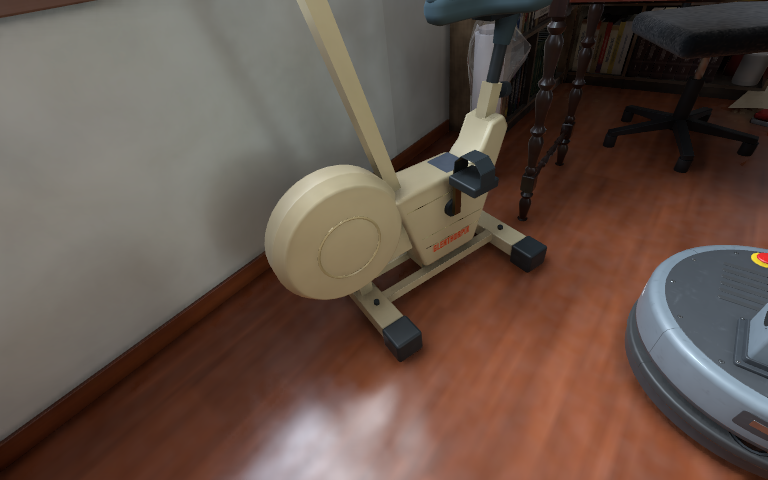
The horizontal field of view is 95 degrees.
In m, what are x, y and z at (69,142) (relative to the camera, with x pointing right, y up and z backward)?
(-0.649, 0.201, -0.725)

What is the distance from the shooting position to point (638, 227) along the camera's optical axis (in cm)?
118.9

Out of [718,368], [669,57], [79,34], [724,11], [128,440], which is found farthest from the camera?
[669,57]

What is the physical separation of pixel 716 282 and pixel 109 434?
1424mm

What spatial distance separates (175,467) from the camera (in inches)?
31.02

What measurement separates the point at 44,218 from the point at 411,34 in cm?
132.8

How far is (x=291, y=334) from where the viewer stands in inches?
40.27

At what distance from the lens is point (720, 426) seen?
0.642m

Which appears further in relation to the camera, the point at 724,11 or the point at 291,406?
the point at 724,11

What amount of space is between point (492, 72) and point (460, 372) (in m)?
0.755

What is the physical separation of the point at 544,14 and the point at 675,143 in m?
0.854

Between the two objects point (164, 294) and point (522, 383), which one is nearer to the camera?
point (522, 383)

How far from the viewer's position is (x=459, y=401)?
82.5cm

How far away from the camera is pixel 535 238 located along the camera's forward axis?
120.6 centimetres

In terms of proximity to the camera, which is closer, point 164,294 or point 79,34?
point 79,34

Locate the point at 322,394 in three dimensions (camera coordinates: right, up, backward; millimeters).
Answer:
(-153, -385, -876)

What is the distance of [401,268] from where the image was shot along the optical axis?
117.2cm

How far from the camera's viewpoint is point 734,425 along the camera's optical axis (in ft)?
1.960

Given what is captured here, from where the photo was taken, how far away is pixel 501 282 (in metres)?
1.079

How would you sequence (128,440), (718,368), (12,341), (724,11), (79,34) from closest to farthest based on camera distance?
(718,368) → (79,34) → (12,341) → (128,440) → (724,11)

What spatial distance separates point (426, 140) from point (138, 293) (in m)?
1.355

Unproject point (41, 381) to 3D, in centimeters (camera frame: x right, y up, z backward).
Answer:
(-81.3, -33.6, -83.4)

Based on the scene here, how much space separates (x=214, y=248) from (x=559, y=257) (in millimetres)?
1080
